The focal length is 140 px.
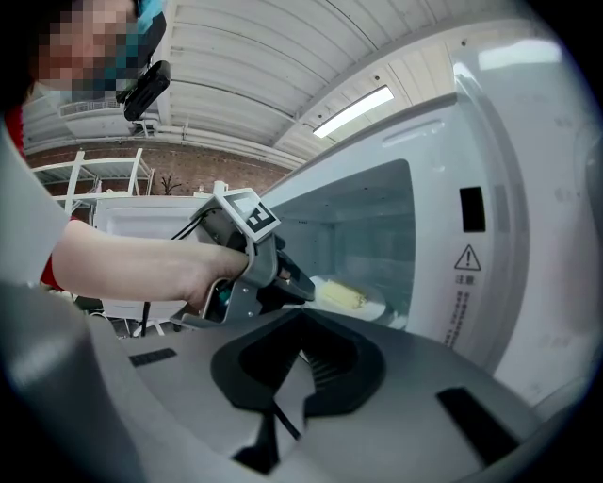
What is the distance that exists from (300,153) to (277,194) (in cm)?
303.2

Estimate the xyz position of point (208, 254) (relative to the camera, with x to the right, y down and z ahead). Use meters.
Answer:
(-0.090, 0.015, 0.123)

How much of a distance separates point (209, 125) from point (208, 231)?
274.7 centimetres

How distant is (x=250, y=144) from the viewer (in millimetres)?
1890

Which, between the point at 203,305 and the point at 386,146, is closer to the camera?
the point at 386,146

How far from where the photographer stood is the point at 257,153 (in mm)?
2139

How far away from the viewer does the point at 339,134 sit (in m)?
2.07

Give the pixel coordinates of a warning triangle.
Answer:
(466, 258)

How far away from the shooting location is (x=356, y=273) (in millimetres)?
370

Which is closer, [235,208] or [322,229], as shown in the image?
[235,208]

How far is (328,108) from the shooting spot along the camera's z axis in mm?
1524

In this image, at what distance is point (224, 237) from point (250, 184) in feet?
8.14

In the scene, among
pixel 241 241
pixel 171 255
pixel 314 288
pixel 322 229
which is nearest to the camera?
pixel 171 255

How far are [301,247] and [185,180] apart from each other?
2.35 metres

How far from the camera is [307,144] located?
2.40 m

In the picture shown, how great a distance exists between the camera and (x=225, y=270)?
12.7 cm

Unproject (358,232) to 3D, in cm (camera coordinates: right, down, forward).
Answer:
(15.1, -1.6, 36.2)

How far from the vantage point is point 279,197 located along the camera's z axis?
0.594 feet
